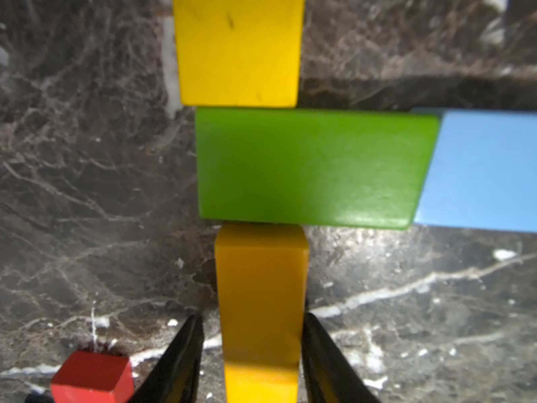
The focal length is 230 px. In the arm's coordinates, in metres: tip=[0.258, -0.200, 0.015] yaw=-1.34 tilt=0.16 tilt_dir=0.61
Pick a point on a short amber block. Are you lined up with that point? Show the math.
Short amber block: at (260, 296)
Where the gripper would land: (248, 323)
Offset right in the image ≈ 0.005 m
Offset up in the image ≈ 0.025 m
Image right, in the arm's axes = (cos(yaw), sin(yaw)) = (cos(-1.34), sin(-1.34)) = (0.229, -0.973)
Image up, in the arm's axes = (-sin(yaw), cos(yaw)) = (0.973, 0.229)
Move = offset right · image right + offset up · image up = 0.005 · (0.229, -0.973) + 0.025 · (0.973, 0.229) = (0.025, 0.001) m
New position = tip + move = (0.258, -0.200) + (0.025, 0.001) = (0.283, -0.199) m
Distance to move = √(0.025² + 0.001²) = 0.025 m
Lined up (within 0.02 m)? 0.025 ≥ 0.02, so no
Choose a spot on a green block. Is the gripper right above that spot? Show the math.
Green block: at (314, 167)
Where the gripper would land: (248, 323)
Offset right in the image ≈ 0.018 m
Offset up in the image ≈ 0.066 m
Image right, in the arm's axes = (cos(yaw), sin(yaw)) = (cos(-1.34), sin(-1.34)) = (0.229, -0.973)
Image up, in the arm's axes = (-sin(yaw), cos(yaw)) = (0.973, 0.229)
Move = offset right · image right + offset up · image up = 0.018 · (0.229, -0.973) + 0.066 · (0.973, 0.229) = (0.068, -0.002) m
New position = tip + move = (0.258, -0.200) + (0.068, -0.002) = (0.326, -0.202) m
Distance to move = √(0.068² + (-0.002)²) = 0.068 m
Lined up (within 0.02 m)? 0.068 ≥ 0.02, so no
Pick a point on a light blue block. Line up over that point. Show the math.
Light blue block: at (503, 170)
Where the gripper would land: (248, 323)
Offset right in the image ≈ 0.065 m
Offset up in the image ≈ 0.066 m
Image right, in the arm's axes = (cos(yaw), sin(yaw)) = (cos(-1.34), sin(-1.34)) = (0.229, -0.973)
Image up, in the arm's axes = (-sin(yaw), cos(yaw)) = (0.973, 0.229)
Move = offset right · image right + offset up · image up = 0.065 · (0.229, -0.973) + 0.066 · (0.973, 0.229) = (0.079, -0.048) m
New position = tip + move = (0.258, -0.200) + (0.079, -0.048) = (0.337, -0.248) m
Distance to move = √(0.079² + (-0.048)²) = 0.092 m
Lined up already (within 0.02 m)? 0.092 ≥ 0.02, so no
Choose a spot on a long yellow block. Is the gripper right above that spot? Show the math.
Long yellow block: at (237, 52)
Where the gripper would land: (248, 323)
Offset right in the image ≈ -0.001 m
Offset up in the image ≈ 0.091 m
Image right, in the arm's axes = (cos(yaw), sin(yaw)) = (cos(-1.34), sin(-1.34)) = (0.229, -0.973)
Image up, in the arm's axes = (-sin(yaw), cos(yaw)) = (0.973, 0.229)
Move = offset right · image right + offset up · image up = -0.001 · (0.229, -0.973) + 0.091 · (0.973, 0.229) = (0.088, 0.022) m
New position = tip + move = (0.258, -0.200) + (0.088, 0.022) = (0.346, -0.178) m
Distance to move = √(0.088² + 0.022²) = 0.091 m
Lined up (within 0.02 m)? 0.091 ≥ 0.02, so no
